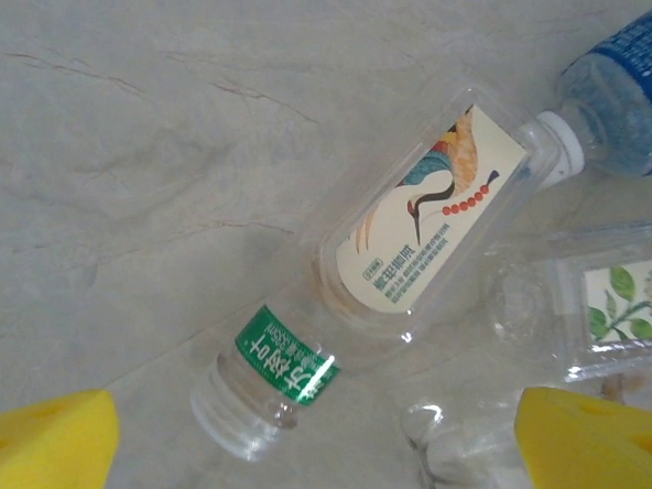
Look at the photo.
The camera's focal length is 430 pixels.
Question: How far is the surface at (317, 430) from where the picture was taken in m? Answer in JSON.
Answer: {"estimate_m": 0.202}

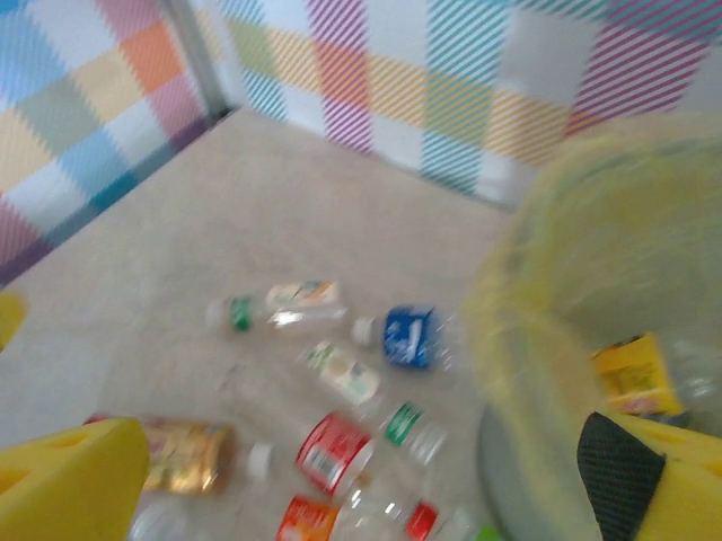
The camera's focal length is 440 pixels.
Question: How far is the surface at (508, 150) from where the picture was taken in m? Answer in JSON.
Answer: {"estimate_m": 0.550}

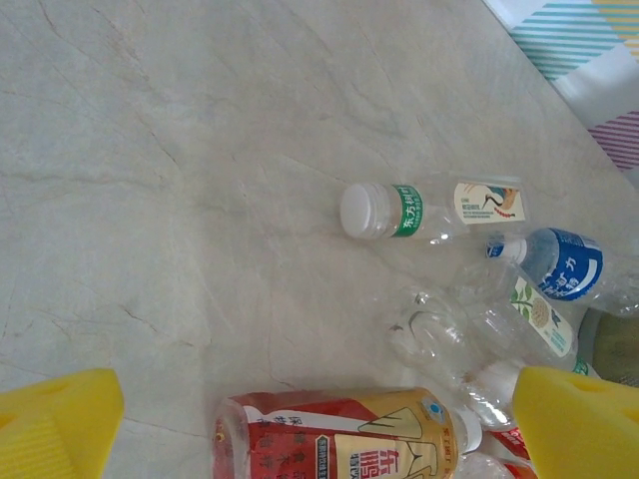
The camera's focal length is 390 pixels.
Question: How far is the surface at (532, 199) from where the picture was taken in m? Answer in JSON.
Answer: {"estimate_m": 0.428}

